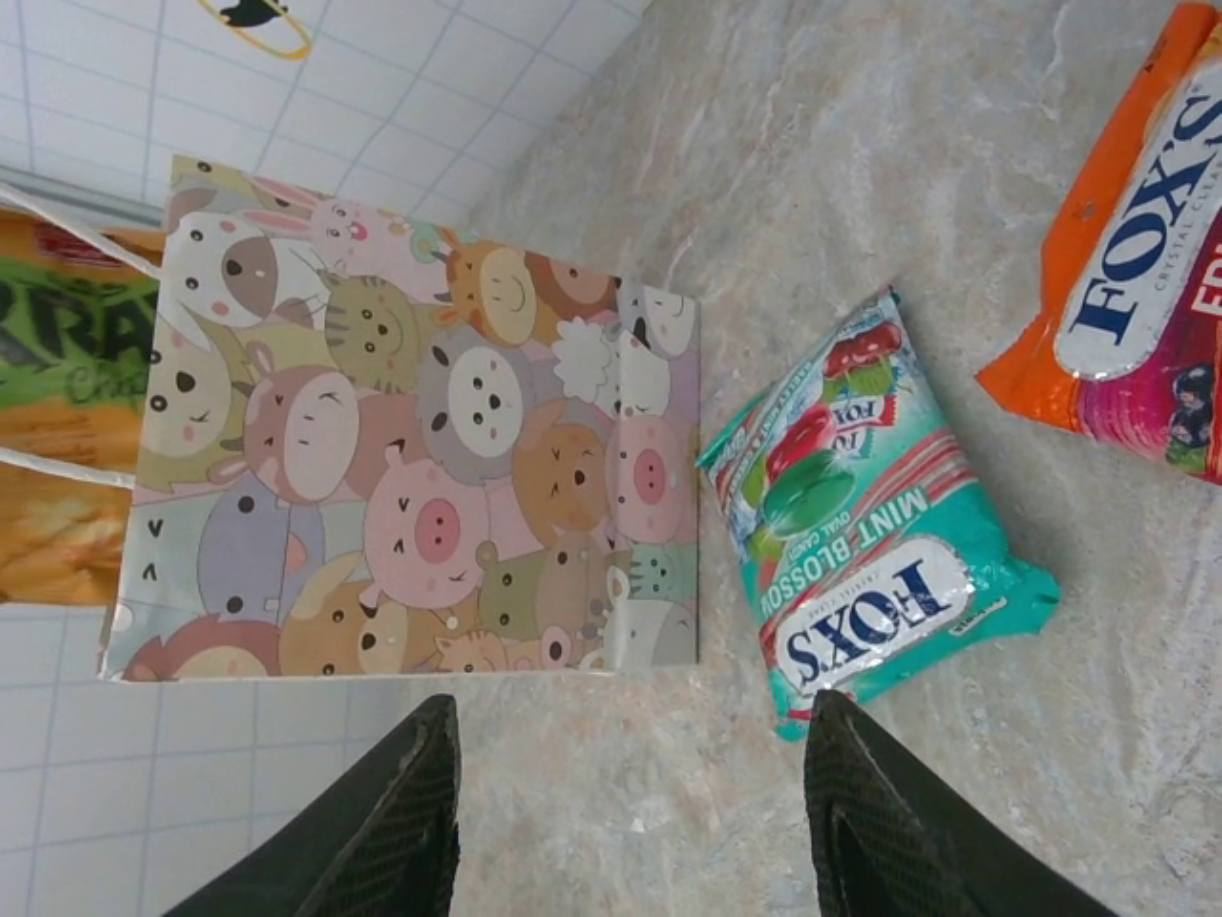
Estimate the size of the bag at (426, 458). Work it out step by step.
Real span ≈ 25.9 cm
Edge pixels: (145, 417), (693, 497)
Span in pixels = √((693 − 145)² + (497 − 417)²) = 554 px
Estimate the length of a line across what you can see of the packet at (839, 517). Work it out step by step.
Real span ≈ 13.8 cm
Edge pixels: (769, 389), (922, 667)
Span in pixels = √((922 − 769)² + (667 − 389)²) = 317 px
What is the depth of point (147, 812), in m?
0.684
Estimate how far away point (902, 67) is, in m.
0.341
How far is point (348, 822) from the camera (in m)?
0.063
